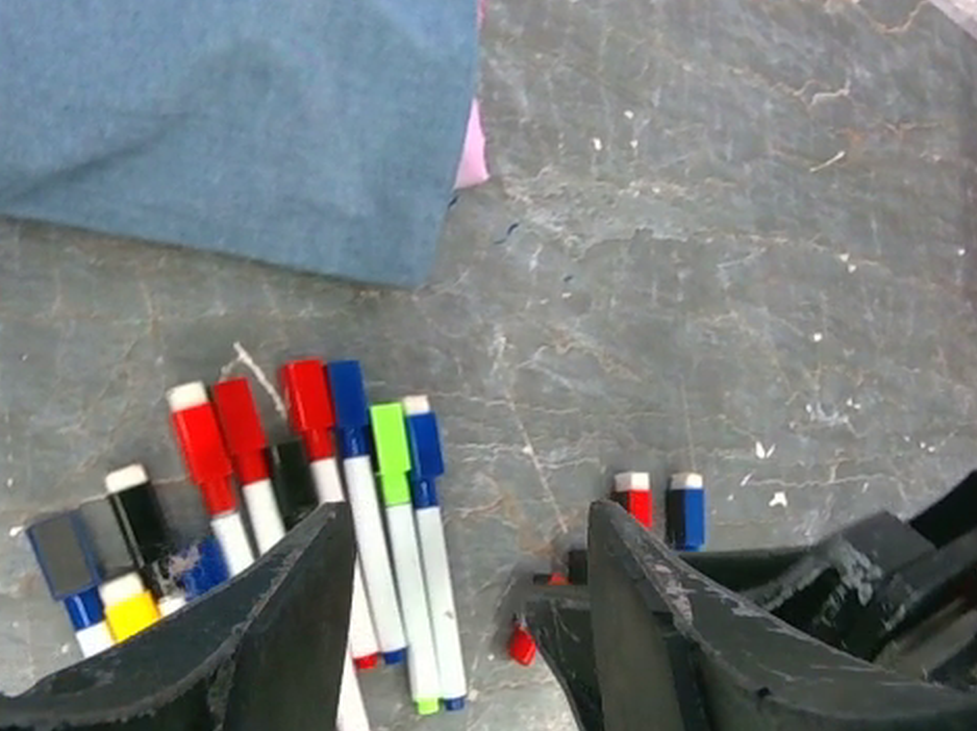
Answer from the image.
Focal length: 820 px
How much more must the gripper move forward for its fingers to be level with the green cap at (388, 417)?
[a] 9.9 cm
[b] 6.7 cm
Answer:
a
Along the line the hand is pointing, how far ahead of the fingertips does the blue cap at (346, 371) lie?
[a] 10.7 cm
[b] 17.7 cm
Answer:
a
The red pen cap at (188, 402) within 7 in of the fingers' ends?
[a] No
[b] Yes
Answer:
b
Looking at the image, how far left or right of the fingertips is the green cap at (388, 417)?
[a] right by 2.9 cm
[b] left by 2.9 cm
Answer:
b
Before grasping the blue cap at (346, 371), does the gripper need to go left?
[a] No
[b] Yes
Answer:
b
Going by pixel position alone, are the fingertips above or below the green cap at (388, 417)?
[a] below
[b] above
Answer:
a
